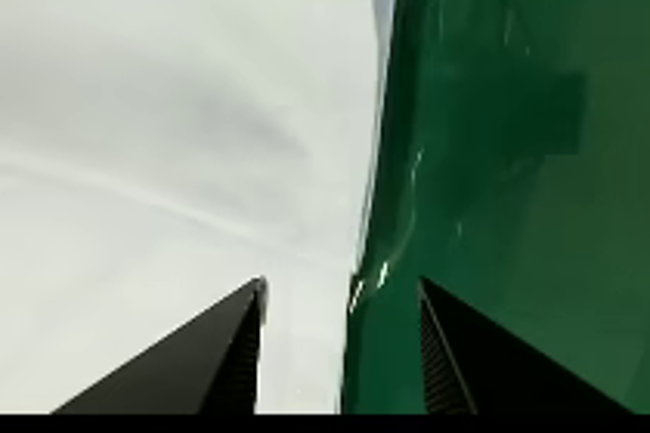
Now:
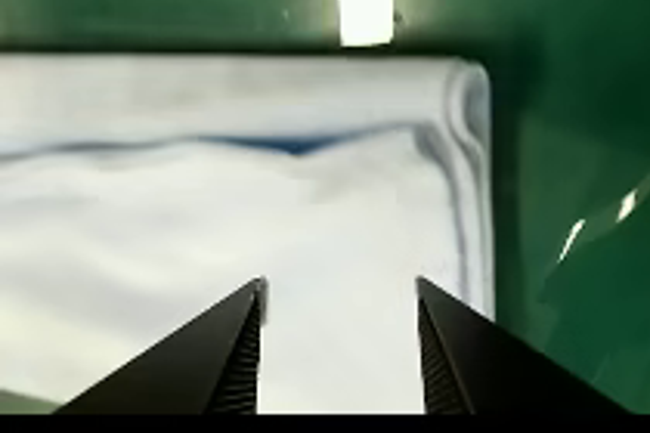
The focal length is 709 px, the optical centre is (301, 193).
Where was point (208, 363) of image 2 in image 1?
on the gripper
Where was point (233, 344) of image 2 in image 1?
on the gripper
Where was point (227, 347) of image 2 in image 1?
on the gripper
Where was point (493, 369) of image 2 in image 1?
on the gripper
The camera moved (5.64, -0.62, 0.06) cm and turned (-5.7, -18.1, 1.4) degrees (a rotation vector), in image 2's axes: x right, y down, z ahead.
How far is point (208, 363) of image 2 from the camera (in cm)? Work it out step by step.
Same point in image 1: it moves with the camera, so can't triangulate
Depth by eye ~ 12.1 cm
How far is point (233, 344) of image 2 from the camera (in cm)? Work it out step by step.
Same point in image 1: it moves with the camera, so can't triangulate
Depth by eye ~ 13.1 cm
